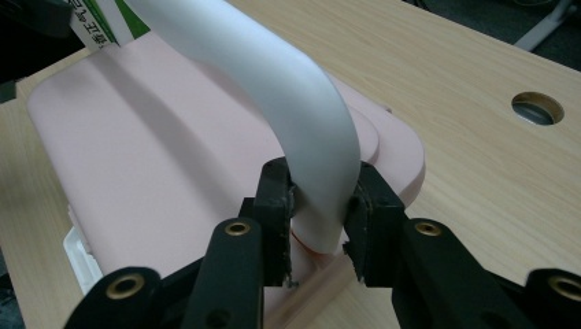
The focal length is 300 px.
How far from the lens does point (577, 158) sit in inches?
11.41

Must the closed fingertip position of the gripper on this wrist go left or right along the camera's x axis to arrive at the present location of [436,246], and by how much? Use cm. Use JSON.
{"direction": "right", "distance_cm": 2.3}

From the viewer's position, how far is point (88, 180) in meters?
0.149

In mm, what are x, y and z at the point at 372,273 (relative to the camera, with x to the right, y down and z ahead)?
(22, 29, 78)

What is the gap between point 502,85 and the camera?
34.8 cm

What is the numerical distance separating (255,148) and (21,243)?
30.2 cm

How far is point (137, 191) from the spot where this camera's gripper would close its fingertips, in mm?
85

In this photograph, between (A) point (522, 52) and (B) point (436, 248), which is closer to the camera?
(B) point (436, 248)

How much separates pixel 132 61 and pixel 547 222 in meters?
0.360

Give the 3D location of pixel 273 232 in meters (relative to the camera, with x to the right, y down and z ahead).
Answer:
(-0.004, 0.017, 0.076)

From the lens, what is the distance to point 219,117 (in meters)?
0.172

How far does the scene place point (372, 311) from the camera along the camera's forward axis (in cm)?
23.6

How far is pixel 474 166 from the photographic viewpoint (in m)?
0.296

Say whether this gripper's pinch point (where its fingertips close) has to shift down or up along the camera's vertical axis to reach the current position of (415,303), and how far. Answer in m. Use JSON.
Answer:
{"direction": "down", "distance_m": 0.024}

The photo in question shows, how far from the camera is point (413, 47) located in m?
0.399

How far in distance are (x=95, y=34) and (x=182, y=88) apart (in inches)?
12.41

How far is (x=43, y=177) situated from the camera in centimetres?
34.0

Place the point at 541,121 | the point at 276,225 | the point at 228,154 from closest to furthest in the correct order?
the point at 276,225, the point at 228,154, the point at 541,121

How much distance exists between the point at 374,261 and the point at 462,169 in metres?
0.265

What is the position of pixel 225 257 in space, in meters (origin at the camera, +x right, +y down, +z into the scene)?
(-0.013, 0.019, 0.061)

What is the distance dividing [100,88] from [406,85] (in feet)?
1.045

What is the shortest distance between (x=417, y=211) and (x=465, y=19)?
1509mm

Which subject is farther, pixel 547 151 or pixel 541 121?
pixel 541 121

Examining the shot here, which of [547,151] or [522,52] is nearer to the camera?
[547,151]

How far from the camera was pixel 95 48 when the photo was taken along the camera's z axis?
414 mm

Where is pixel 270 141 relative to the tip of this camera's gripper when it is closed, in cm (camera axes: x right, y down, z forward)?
(-1.9, -1.8, 4.9)

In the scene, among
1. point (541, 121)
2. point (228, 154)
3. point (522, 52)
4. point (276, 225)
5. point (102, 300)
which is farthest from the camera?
point (522, 52)
